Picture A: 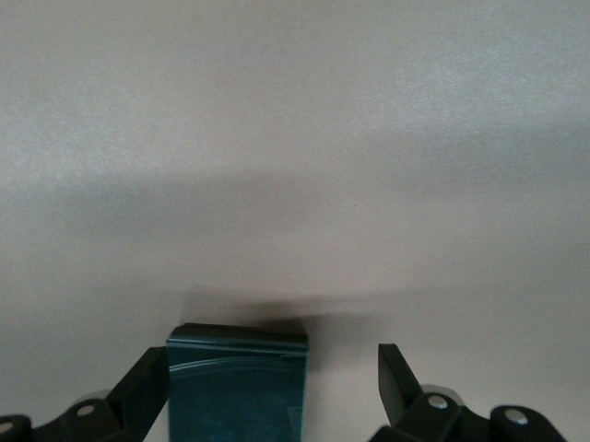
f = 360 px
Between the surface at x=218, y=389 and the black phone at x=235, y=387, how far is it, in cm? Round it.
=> Around 1 centimeter.
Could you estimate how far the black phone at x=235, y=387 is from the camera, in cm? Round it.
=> Around 18 centimeters.
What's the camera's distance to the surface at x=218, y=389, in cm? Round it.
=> Around 18 centimeters.
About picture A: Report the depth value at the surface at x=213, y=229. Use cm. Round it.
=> Around 18 centimeters.
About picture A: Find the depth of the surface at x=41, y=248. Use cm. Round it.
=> Around 19 centimeters.
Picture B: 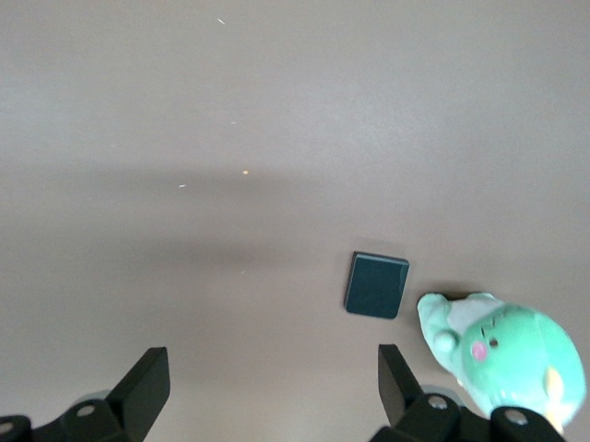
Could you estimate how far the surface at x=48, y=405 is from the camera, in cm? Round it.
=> Around 52 centimeters.
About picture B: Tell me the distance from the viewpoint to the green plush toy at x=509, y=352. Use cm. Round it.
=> Around 32 centimeters.
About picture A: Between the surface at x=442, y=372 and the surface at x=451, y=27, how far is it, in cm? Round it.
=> Around 17 centimeters.
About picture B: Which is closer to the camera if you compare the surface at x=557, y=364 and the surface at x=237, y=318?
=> The surface at x=557, y=364.
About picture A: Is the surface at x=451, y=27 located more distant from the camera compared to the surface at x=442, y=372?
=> No.
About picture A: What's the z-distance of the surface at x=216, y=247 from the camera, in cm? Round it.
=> Around 18 centimeters.
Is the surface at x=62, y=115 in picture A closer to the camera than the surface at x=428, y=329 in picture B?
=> Yes.
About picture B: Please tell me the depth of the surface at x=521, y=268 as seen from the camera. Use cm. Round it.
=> Around 47 centimeters.
